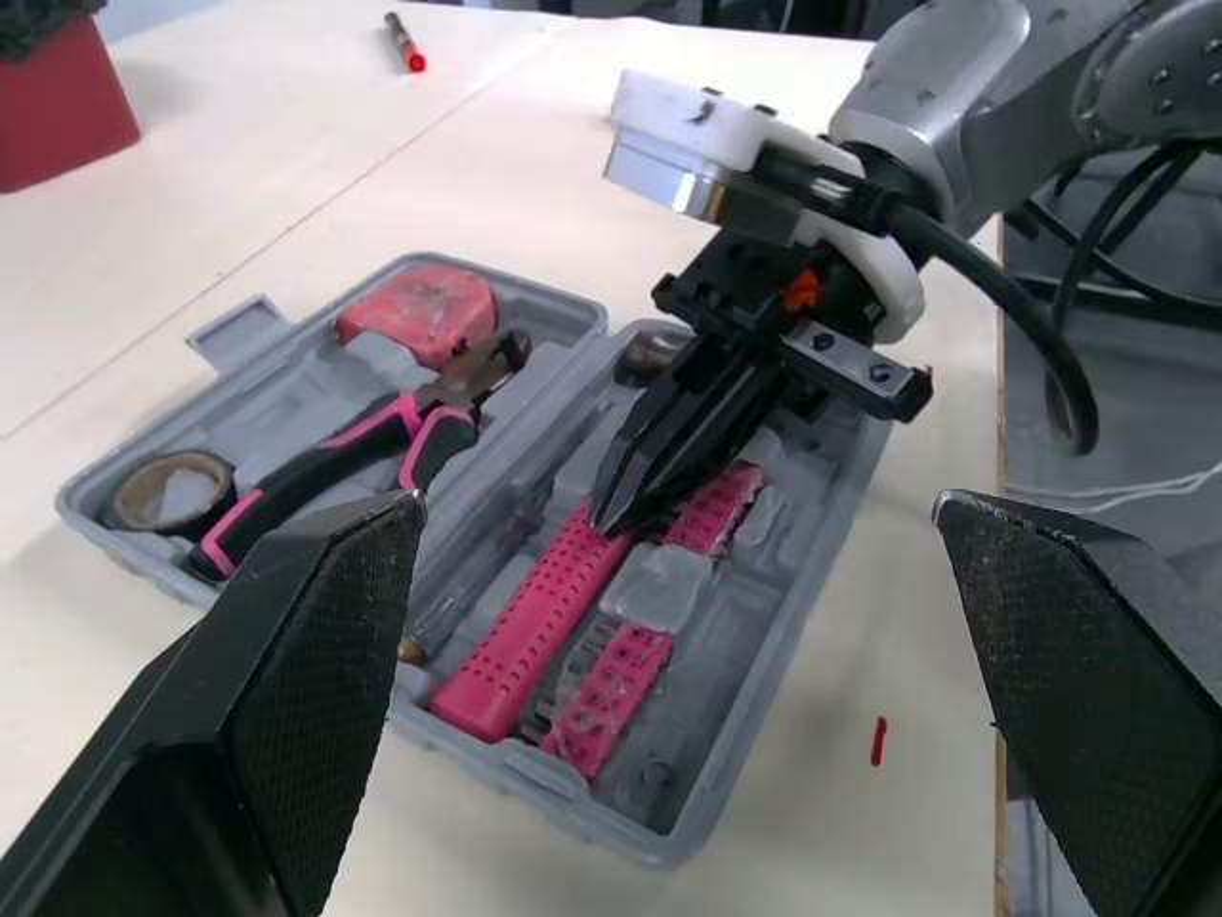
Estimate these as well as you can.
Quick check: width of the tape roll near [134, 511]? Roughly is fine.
Looks like 4 cm.

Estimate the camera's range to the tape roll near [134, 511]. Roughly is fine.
Its depth is about 26 cm.

